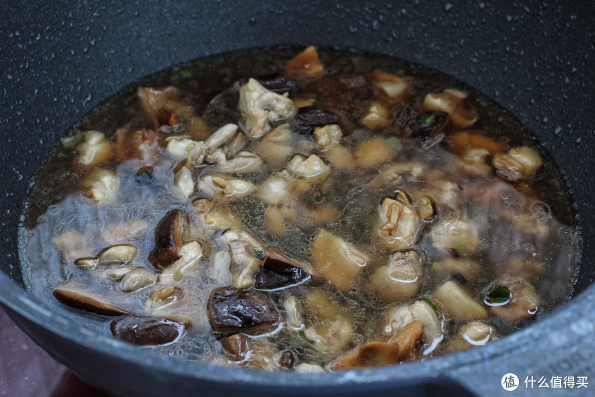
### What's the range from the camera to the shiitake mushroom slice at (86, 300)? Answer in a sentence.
Looking through the camera, the shiitake mushroom slice at (86, 300) is about 36.3 cm away.

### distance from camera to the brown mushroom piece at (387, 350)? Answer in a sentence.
The brown mushroom piece at (387, 350) sits 33.7 cm from the camera.

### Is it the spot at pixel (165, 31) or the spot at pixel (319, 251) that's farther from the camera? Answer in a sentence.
Between the spot at pixel (165, 31) and the spot at pixel (319, 251), the one lying at greater depth is the spot at pixel (165, 31).

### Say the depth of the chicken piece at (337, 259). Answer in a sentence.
The chicken piece at (337, 259) has a depth from the camera of 38.3 cm.

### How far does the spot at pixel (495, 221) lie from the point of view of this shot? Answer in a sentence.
Relative to the camera, the spot at pixel (495, 221) sits at a depth of 40.3 cm.

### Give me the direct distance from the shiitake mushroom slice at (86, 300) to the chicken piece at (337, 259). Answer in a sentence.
distance from the shiitake mushroom slice at (86, 300) to the chicken piece at (337, 259) is roughly 10.7 cm

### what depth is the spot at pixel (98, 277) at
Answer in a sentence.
The distance from the camera to the spot at pixel (98, 277) is 37.7 cm.

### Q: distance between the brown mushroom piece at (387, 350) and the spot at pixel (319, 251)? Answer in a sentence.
As the crow flies, the brown mushroom piece at (387, 350) to the spot at pixel (319, 251) is 6.5 cm.

